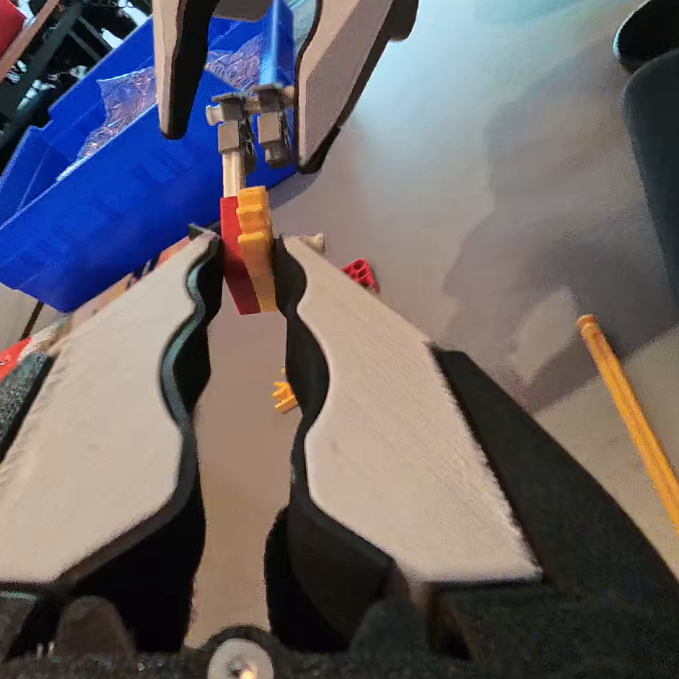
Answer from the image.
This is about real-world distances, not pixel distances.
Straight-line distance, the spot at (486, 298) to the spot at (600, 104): 11.2 centimetres.
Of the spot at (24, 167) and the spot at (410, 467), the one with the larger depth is the spot at (24, 167).
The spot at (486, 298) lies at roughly 26.3 centimetres from the camera.
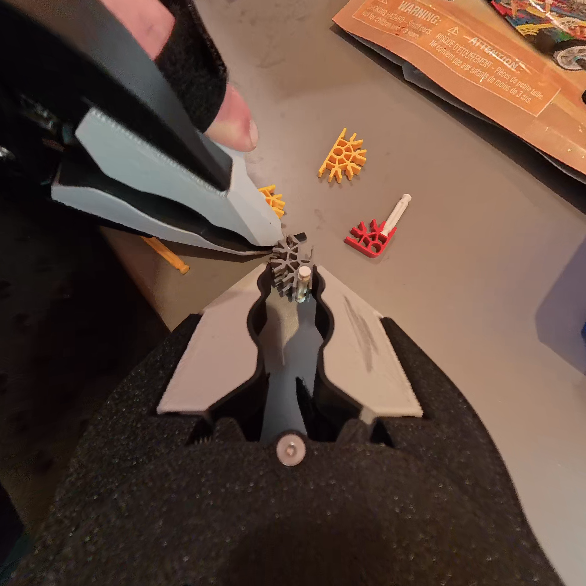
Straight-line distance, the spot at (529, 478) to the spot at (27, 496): 25.3 centimetres.
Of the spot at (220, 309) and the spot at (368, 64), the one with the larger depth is the spot at (368, 64).
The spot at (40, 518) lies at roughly 11.3 centimetres from the camera.
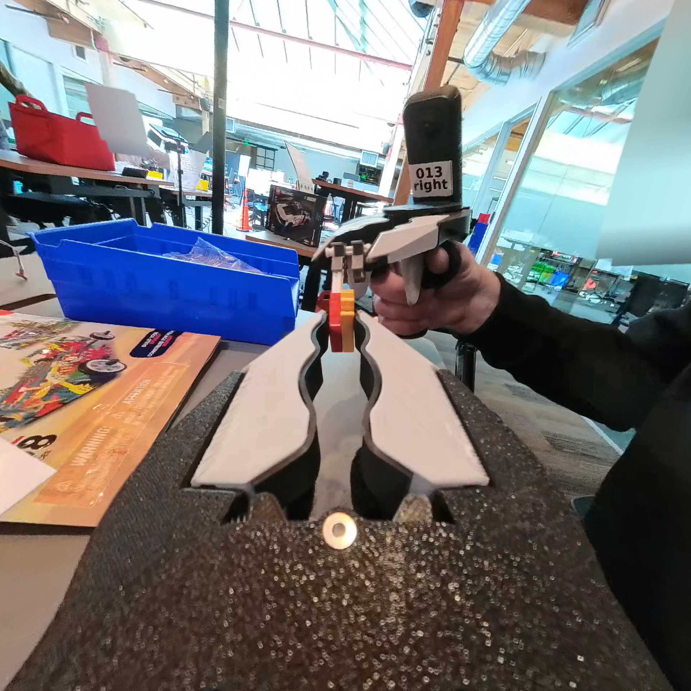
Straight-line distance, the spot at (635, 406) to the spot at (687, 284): 359.1 centimetres.
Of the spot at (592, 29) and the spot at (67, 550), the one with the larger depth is the spot at (592, 29).
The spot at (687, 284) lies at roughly 258.3 centimetres from the camera.
